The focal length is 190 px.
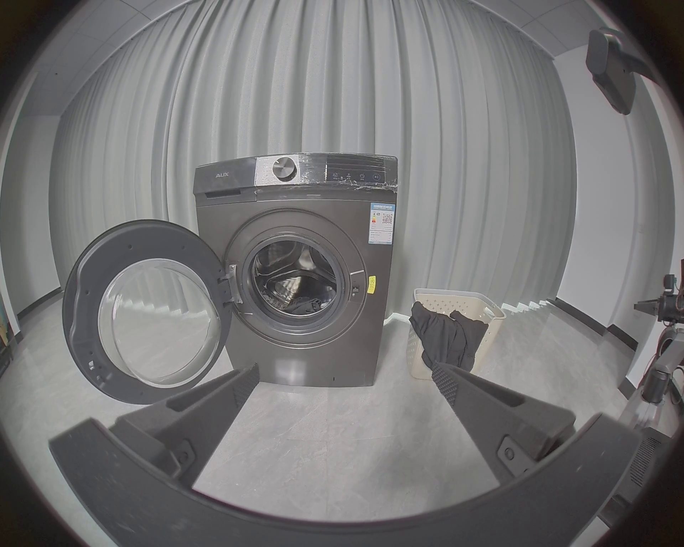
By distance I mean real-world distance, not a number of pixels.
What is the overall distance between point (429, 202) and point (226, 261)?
1060 millimetres

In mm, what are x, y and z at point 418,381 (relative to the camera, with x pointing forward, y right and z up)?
(729, 351, -496)

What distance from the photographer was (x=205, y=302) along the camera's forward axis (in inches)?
16.14

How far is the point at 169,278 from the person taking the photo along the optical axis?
1.010m

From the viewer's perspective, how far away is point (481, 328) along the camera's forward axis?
23.12 inches

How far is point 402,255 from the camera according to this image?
1.128m

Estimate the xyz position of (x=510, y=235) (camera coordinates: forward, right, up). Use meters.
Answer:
(1.067, 1.265, 0.274)

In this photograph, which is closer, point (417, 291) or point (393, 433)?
point (393, 433)

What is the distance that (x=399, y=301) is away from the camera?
4.056ft

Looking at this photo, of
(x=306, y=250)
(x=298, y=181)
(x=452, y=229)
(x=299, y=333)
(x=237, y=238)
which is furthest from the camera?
(x=452, y=229)

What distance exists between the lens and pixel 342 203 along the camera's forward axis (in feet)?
1.538

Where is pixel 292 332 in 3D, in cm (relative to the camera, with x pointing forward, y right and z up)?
(60.5, -16.6, -20.6)

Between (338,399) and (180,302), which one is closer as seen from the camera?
(338,399)

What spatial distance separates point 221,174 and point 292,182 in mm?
217

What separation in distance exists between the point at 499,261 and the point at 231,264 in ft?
5.493

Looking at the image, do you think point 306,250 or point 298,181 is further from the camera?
point 306,250

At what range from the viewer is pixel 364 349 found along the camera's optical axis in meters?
0.628

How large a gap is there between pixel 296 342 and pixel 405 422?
1.658 feet

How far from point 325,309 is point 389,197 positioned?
16.41 inches

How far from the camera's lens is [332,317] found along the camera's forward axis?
587mm

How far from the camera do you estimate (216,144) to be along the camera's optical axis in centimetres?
79.3

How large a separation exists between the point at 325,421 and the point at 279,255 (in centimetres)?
70.3

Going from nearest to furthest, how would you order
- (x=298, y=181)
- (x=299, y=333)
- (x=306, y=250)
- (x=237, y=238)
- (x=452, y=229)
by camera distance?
(x=298, y=181) → (x=237, y=238) → (x=299, y=333) → (x=306, y=250) → (x=452, y=229)
